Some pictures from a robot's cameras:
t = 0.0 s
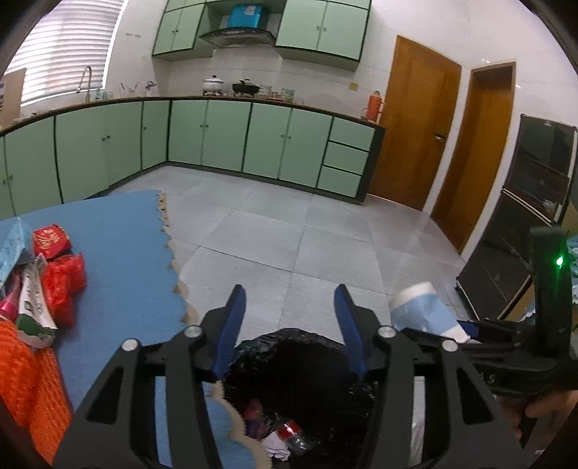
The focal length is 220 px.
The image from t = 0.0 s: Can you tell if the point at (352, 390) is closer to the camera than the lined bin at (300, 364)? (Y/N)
Y
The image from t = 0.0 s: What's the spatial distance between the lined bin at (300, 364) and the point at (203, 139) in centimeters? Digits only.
212
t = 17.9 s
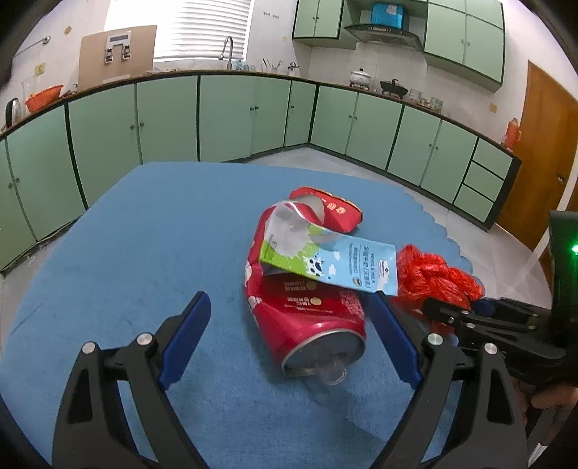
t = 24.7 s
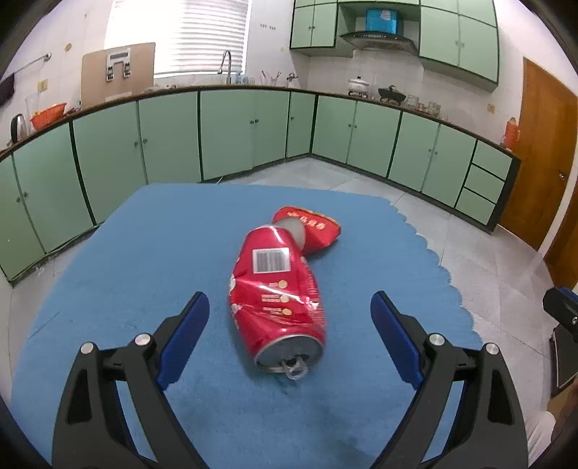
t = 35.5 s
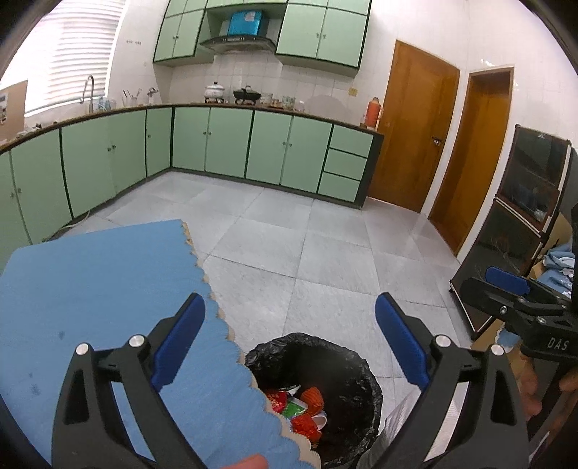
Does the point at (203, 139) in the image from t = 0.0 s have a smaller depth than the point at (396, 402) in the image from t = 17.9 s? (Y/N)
N
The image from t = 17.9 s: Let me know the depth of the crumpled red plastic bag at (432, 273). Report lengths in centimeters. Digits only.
17
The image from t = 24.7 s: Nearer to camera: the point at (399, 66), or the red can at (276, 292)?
red can at (276, 292)
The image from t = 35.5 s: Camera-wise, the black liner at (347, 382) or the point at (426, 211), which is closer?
black liner at (347, 382)
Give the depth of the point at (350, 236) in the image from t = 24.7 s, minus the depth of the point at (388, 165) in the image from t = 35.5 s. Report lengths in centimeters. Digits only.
-196
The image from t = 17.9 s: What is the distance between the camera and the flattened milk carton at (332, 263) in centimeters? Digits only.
16
